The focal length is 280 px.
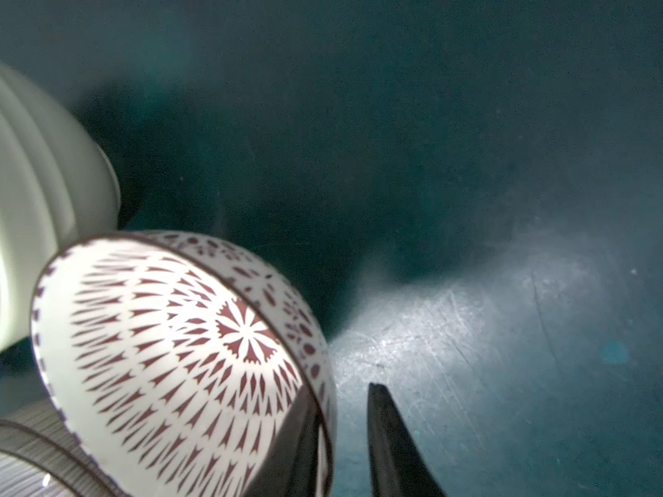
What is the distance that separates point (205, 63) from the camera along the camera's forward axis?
0.118m

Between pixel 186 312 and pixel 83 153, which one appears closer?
pixel 83 153

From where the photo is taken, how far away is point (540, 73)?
3.54 inches

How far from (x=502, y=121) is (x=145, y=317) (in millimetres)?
159

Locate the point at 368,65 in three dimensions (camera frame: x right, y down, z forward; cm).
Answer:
(1.4, -6.3, 10.3)

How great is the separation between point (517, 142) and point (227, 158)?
11.8 centimetres

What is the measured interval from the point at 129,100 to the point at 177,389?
12.9cm

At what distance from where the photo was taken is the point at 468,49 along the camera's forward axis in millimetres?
93

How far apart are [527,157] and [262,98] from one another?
10.4cm

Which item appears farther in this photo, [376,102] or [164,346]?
[164,346]

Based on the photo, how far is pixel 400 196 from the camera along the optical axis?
113 millimetres

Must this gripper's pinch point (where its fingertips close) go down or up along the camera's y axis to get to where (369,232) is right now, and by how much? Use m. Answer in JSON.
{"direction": "up", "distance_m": 0.056}

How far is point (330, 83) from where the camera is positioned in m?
0.108

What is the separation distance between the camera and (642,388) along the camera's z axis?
0.360 feet

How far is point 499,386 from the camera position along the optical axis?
0.411ft

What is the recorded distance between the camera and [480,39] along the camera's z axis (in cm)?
9.2

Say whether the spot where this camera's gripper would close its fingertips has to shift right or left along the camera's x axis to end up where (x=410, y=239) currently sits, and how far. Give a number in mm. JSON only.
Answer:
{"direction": "right", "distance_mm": 32}

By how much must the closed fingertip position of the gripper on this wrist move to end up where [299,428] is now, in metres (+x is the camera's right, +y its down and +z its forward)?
(-0.009, -0.006, -0.024)

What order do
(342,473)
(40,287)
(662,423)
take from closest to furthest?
(40,287)
(662,423)
(342,473)

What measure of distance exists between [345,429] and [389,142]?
0.141 meters

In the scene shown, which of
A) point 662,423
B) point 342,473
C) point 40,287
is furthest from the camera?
point 342,473

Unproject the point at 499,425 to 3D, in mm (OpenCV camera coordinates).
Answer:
(78, 77, 131)

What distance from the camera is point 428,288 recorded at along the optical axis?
0.121m

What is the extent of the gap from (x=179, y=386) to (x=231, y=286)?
8.8 centimetres

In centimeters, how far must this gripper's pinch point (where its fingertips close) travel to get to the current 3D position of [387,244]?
6.1

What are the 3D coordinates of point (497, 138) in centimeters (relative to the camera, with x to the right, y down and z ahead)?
(5.9, -3.7, 9.8)

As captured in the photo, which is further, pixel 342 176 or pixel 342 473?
pixel 342 473
